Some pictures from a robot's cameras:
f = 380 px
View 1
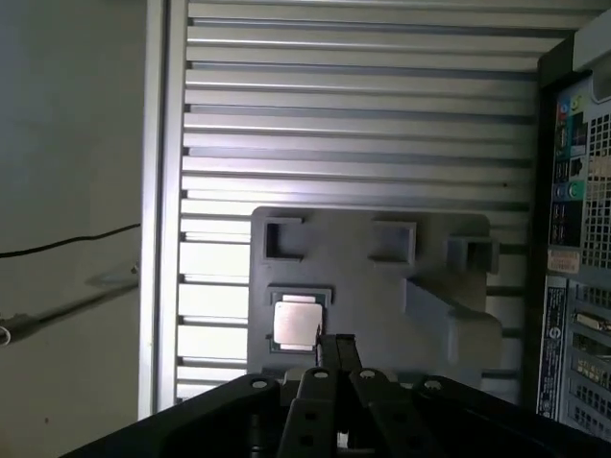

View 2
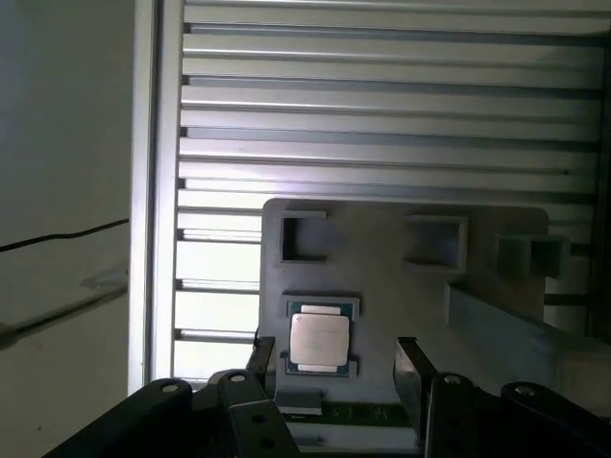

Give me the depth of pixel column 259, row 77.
Roughly 292 mm.
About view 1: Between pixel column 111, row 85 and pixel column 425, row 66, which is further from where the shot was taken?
I'd go with pixel column 111, row 85.
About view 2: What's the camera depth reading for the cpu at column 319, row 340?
I'd estimate 274 mm.
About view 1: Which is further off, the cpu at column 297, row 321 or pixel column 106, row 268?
Probably pixel column 106, row 268.
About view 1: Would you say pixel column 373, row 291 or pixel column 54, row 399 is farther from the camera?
It's pixel column 54, row 399.
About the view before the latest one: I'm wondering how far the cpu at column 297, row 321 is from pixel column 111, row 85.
Close to 1168 mm.
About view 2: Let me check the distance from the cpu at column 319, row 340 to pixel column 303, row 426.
Somewhere around 75 mm.
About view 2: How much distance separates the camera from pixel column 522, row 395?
About 100 mm.
